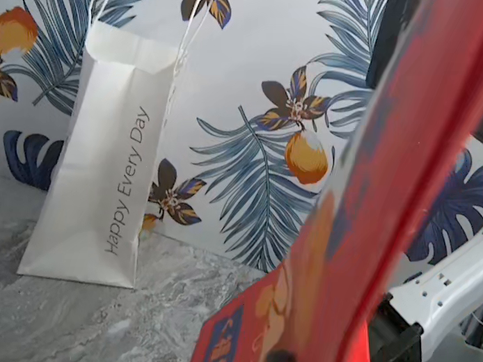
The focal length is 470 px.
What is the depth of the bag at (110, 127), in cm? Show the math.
True size ≈ 33.2 cm
Edges: (75, 279), (133, 34)
Apparent size = √((133 − 75)² + (279 − 34)²) = 252 px
Depth = focal length × true size / apparent size = 470 × 33.2 / 252 = 61.9 cm
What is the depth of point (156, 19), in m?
0.750
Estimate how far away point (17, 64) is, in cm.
78.1
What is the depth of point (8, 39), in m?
0.772
